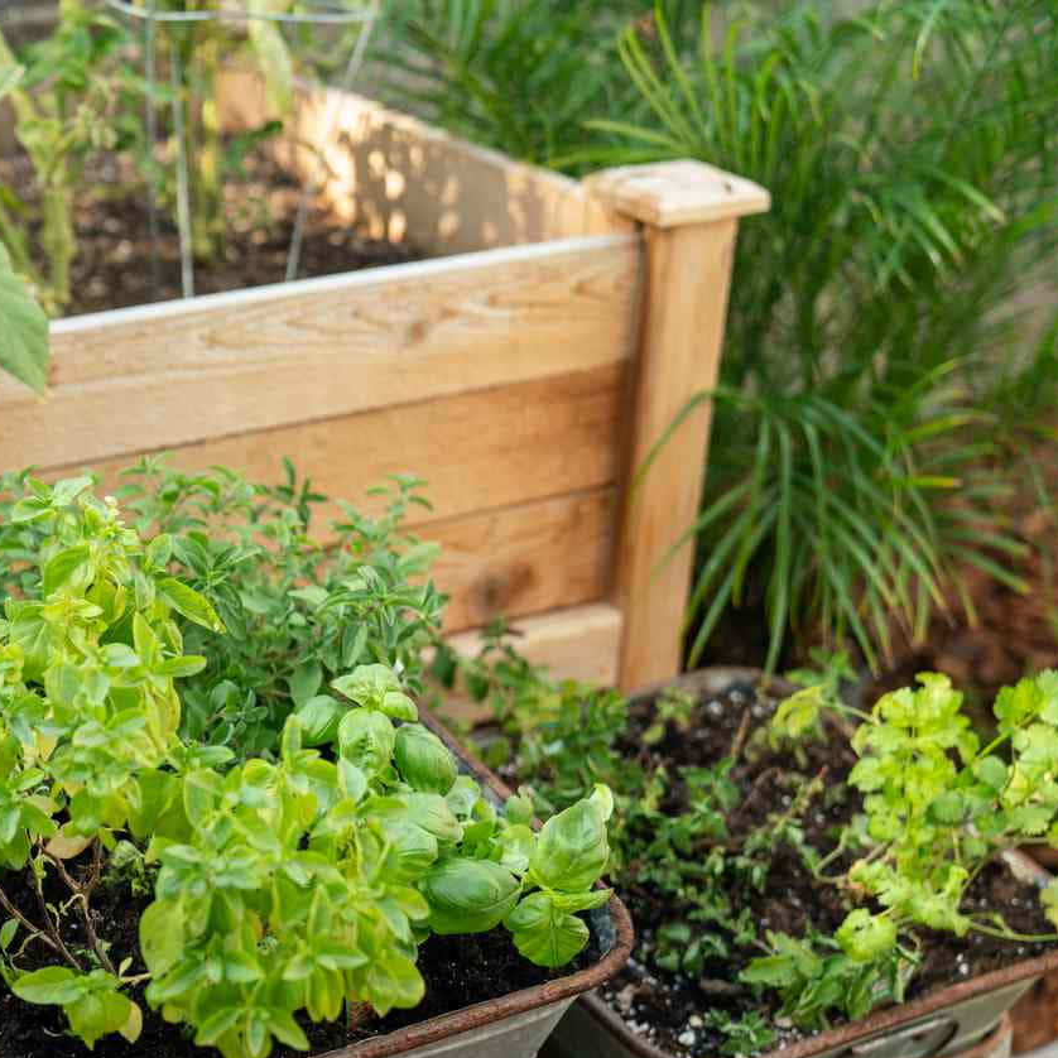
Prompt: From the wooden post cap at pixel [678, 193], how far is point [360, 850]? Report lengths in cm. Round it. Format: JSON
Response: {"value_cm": 86}

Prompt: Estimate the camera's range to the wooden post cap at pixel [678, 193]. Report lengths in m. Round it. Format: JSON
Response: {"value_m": 2.04}

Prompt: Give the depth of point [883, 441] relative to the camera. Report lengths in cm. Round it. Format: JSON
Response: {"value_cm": 231}

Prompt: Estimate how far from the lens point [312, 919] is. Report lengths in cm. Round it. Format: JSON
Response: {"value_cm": 131}

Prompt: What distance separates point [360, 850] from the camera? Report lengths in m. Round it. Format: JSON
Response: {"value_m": 1.36}

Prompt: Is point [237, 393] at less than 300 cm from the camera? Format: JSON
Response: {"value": true}

